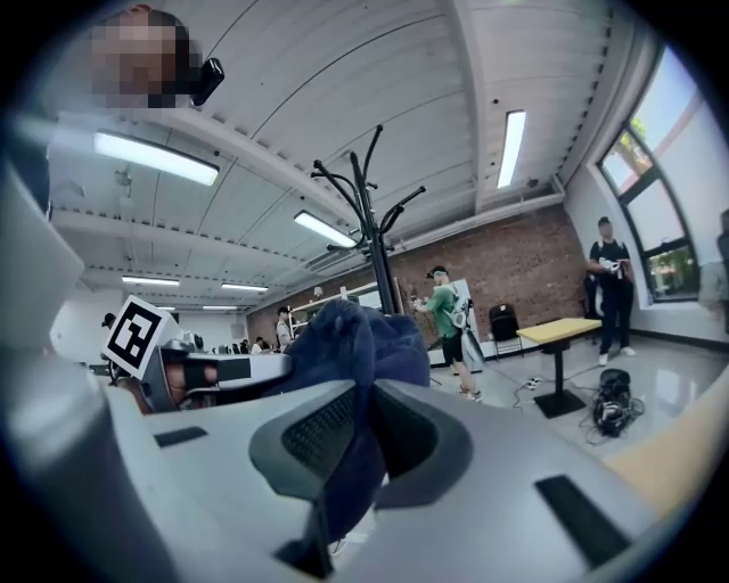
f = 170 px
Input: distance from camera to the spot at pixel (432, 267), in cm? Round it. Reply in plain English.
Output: The range from the camera to the spot at pixel (432, 267) is 331cm.
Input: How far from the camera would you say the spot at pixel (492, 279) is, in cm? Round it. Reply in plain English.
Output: The camera sees the spot at pixel (492, 279) at a depth of 274cm.
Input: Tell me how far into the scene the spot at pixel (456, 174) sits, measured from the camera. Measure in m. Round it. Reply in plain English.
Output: In camera coordinates, the spot at pixel (456, 174) has a depth of 1.98m.
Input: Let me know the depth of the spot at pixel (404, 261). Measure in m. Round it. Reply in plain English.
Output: The range from the camera to the spot at pixel (404, 261) is 3.59m.
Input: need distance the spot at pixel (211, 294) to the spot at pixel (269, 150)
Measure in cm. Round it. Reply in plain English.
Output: Between the spot at pixel (211, 294) and the spot at pixel (269, 150), the distance is 444cm.
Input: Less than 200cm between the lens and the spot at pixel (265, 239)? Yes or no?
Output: No
